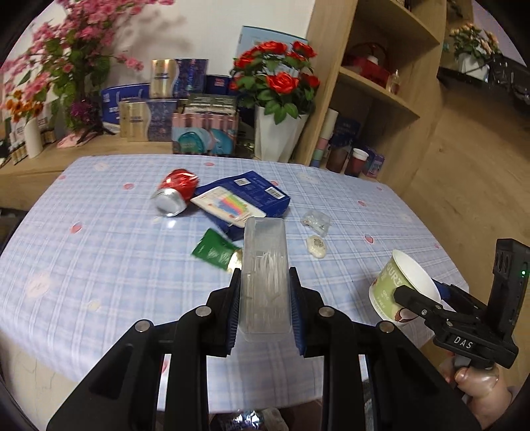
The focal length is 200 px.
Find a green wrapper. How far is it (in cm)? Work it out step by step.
Pixel: (215, 250)
Opposite edges: (214, 264), (226, 239)
Span in pixels = √((226 − 214)² + (264 − 239)²) = 28 px
True span ≈ 4.2 cm
Depth = focal length × true span / span in pixels = 200 × 4.2 / 28 = 30.0 cm
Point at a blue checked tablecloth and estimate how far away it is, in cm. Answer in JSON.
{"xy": [99, 249], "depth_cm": 25.1}
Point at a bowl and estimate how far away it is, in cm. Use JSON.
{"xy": [395, 278], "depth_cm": 16.8}
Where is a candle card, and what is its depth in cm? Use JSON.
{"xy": [229, 206], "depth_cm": 32.4}
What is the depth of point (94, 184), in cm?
36.6
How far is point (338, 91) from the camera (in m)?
0.775
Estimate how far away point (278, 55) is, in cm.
40.9
